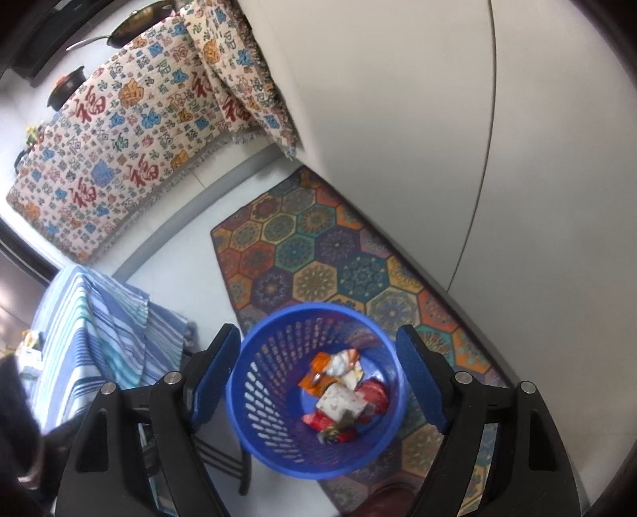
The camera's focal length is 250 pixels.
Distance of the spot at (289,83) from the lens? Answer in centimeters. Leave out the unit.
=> 43.3
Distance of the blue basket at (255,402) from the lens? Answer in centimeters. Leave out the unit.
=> 35.6
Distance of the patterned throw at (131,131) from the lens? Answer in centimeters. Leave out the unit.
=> 57.2
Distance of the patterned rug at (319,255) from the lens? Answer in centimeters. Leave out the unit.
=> 70.9
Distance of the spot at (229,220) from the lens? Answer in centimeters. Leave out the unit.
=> 91.7
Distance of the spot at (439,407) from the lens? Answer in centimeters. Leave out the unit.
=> 6.3
